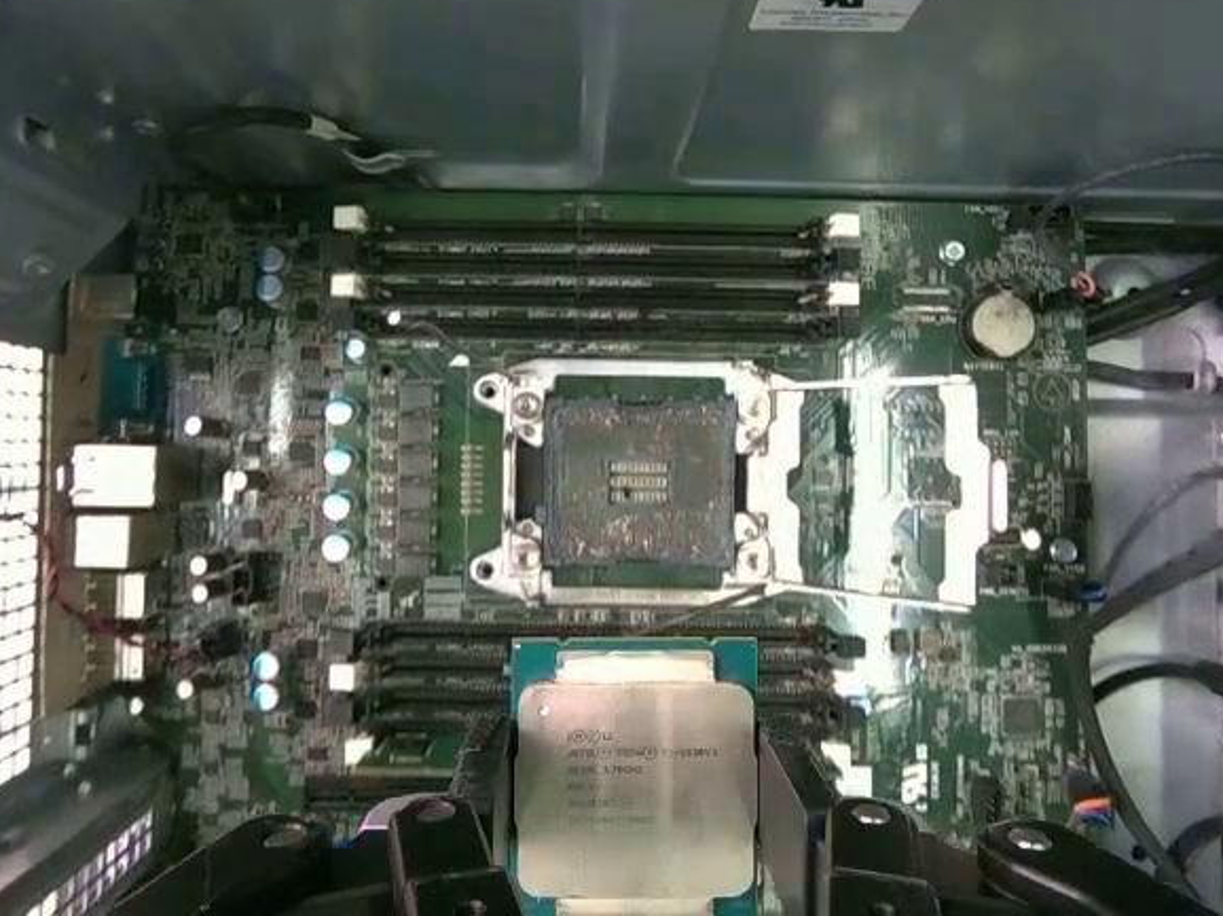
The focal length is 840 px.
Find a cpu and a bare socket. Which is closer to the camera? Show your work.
Cpu: pixel (631, 768), depth ≈ 15.1 cm
Bare socket: pixel (637, 479), depth ≈ 26.0 cm
Depths: 15.1 < 26.0
Closer: cpu
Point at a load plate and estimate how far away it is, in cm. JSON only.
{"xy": [877, 483], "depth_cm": 26.5}
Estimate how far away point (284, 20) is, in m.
0.165
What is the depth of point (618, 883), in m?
0.150
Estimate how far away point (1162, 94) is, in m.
0.193
